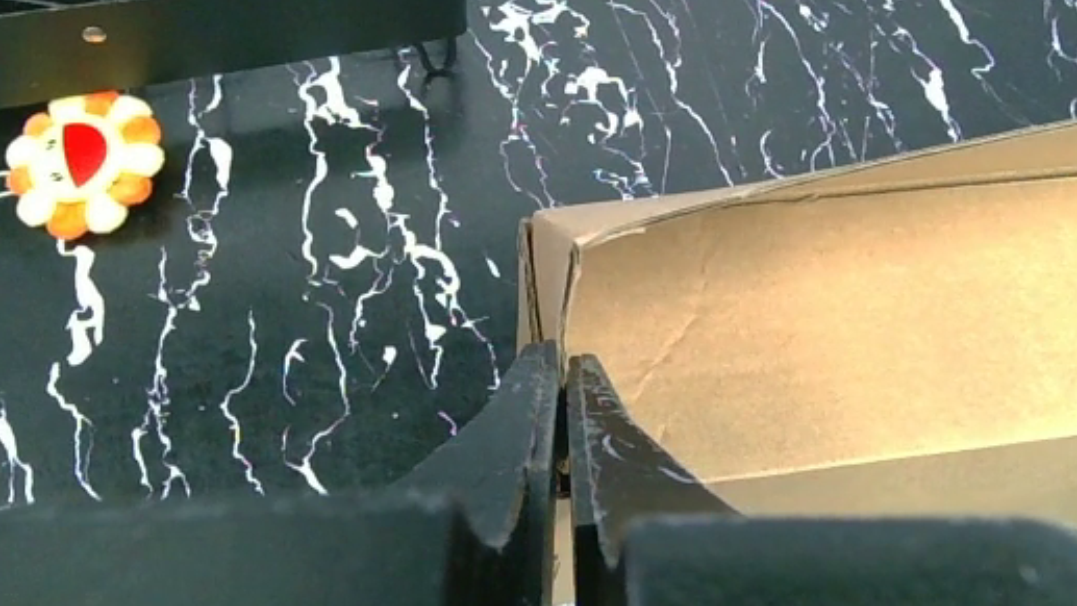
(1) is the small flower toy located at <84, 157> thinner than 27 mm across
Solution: No.
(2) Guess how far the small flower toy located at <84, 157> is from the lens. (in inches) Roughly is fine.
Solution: 13
